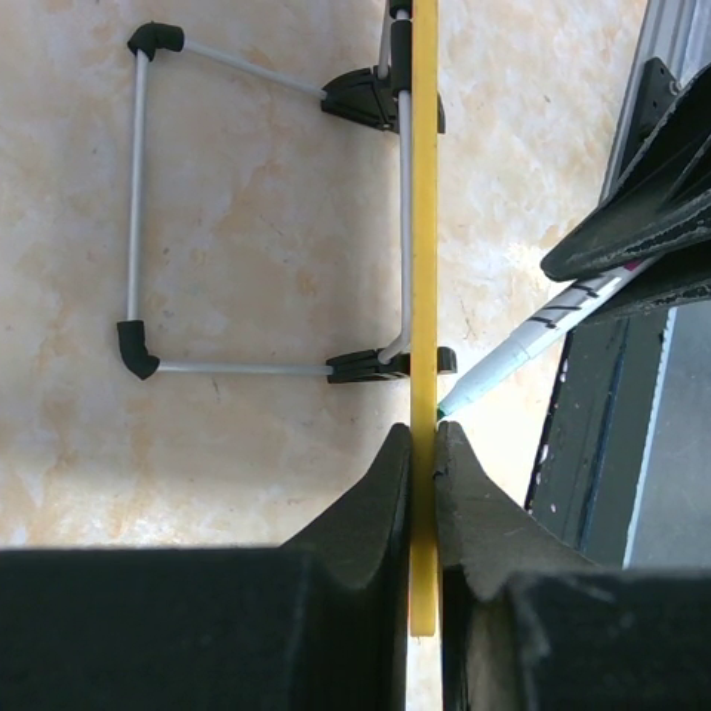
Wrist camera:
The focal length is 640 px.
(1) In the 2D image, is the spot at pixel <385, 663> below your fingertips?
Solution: Yes.
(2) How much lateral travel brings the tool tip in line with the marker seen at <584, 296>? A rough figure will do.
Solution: The arm's lateral step to align the jaws with the marker seen at <584, 296> is 4 centimeters right.
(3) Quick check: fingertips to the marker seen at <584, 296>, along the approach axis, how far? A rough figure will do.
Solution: In the pointing direction, the distance still to close between the jaws and the marker seen at <584, 296> is 5 centimeters.
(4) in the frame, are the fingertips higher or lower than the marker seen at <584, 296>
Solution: The fingertips are lower in the frame.
